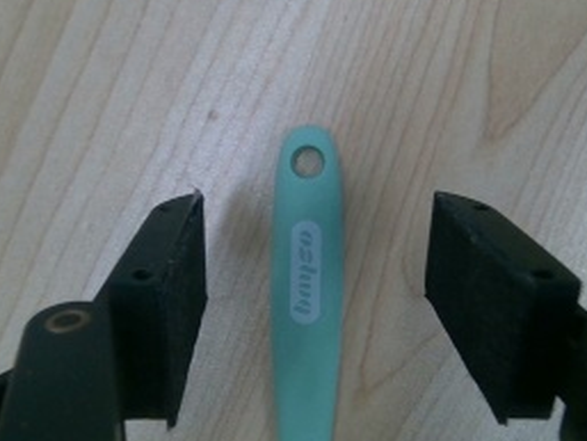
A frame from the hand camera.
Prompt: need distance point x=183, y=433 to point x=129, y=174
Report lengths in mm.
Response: 69 mm

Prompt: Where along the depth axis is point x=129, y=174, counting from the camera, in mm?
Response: 123 mm

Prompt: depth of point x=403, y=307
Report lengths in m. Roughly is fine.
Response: 0.13 m

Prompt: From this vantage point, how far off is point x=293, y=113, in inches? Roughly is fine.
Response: 5 in

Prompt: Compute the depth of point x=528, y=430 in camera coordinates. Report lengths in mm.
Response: 127 mm

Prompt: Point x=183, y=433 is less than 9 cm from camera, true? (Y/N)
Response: N

